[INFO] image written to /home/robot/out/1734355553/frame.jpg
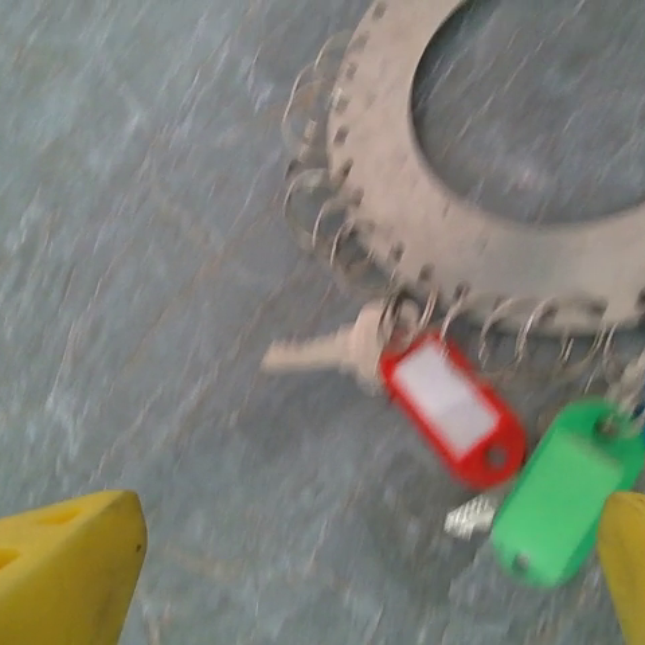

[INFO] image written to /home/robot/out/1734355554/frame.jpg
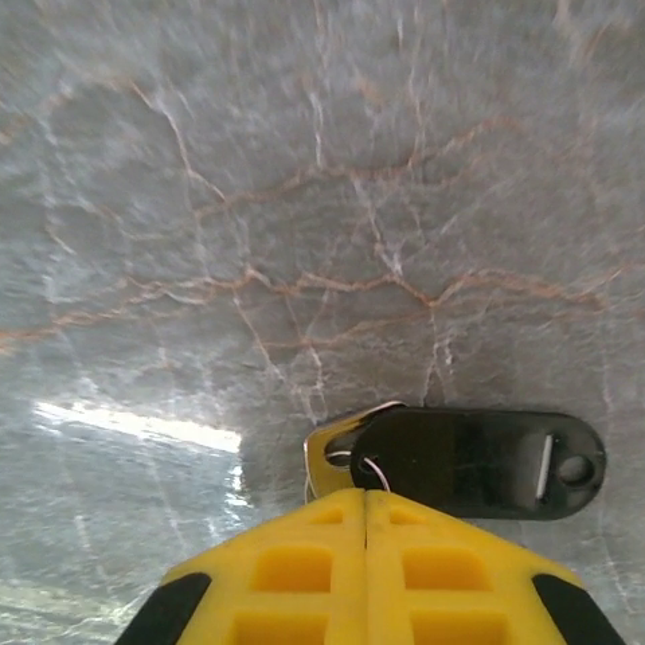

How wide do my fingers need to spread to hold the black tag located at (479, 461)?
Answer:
about 21 mm
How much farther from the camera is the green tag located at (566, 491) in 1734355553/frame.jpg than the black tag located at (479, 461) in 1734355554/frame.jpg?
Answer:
29 mm
